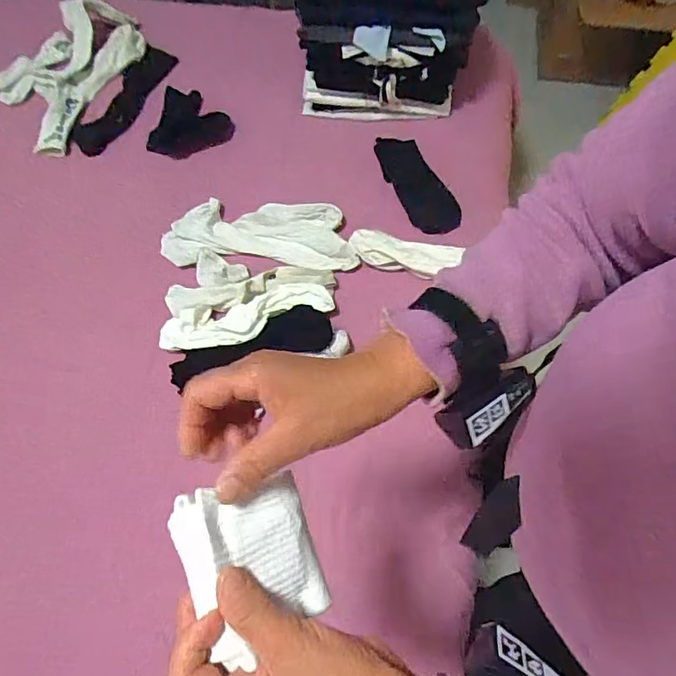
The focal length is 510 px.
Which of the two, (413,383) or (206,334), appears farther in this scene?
(206,334)

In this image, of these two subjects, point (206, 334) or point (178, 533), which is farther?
point (206, 334)

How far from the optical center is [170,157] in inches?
38.41

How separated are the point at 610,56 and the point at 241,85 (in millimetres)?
1049

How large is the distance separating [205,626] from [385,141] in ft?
2.582

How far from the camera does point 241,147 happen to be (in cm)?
100.6

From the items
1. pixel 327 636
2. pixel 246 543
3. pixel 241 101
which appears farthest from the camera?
pixel 241 101

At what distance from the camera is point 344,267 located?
0.838 m

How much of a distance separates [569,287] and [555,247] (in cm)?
2.7

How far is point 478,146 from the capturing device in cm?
106.3

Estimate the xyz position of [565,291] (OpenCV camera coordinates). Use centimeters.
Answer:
(14.6, -3.0, 32.9)

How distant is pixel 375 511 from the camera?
708 millimetres

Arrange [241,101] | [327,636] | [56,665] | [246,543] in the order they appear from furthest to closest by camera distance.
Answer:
[241,101], [56,665], [246,543], [327,636]

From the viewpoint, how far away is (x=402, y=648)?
2.066 ft

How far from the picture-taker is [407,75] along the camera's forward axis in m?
0.872

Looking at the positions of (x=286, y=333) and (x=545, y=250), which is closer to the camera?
(x=545, y=250)

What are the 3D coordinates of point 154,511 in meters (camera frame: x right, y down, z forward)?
(-0.285, 0.269, 0.796)

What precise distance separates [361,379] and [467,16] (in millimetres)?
772

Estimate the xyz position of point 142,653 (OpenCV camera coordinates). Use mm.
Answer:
(-278, 448, 728)

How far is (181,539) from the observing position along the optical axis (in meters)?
0.297

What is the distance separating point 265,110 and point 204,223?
0.882ft

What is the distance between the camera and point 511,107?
103.8cm

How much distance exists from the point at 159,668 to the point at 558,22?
1649mm
